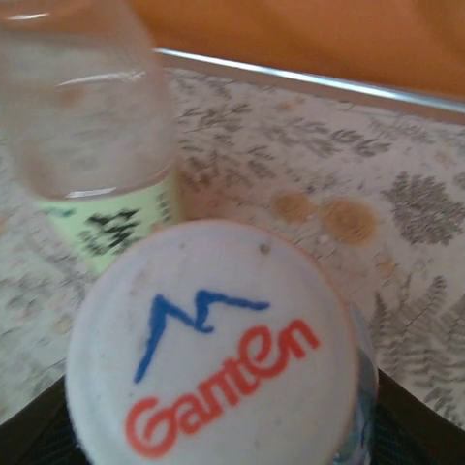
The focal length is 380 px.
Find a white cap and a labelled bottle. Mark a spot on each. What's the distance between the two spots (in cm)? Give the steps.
White cap: at (212, 349), depth ≈ 6.3 cm
Labelled bottle: at (105, 162), depth ≈ 12.8 cm
Gap across the image ≈ 5.7 cm
Depth gap = 12.8 - 6.3 = 6.5 cm
Straight-line distance = √(gap across the image² + depth gap²) = √(5.7² + 6.5²) = 8.6 cm
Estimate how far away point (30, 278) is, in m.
0.248
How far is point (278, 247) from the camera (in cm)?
7.3
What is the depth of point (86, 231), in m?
0.155
